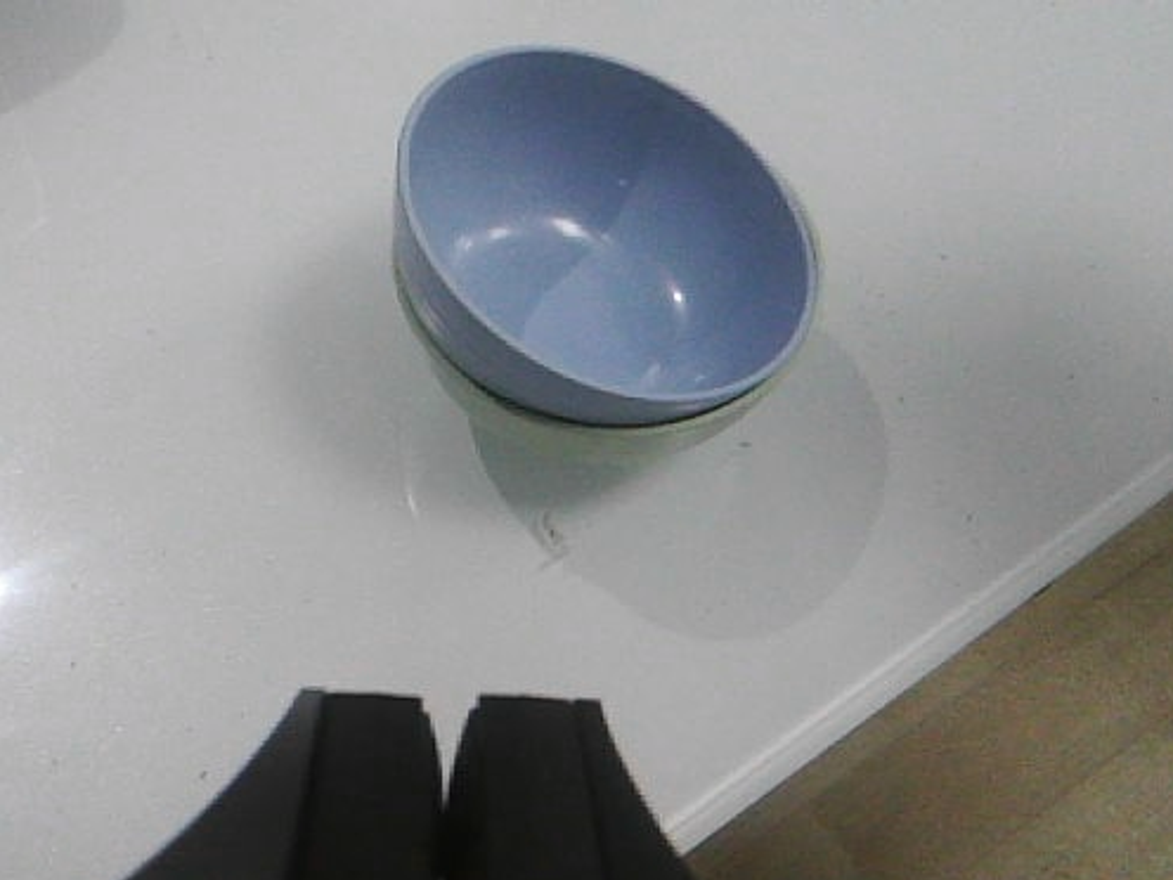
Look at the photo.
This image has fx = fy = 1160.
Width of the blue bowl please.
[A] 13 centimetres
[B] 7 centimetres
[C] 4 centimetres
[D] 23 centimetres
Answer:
[A] 13 centimetres
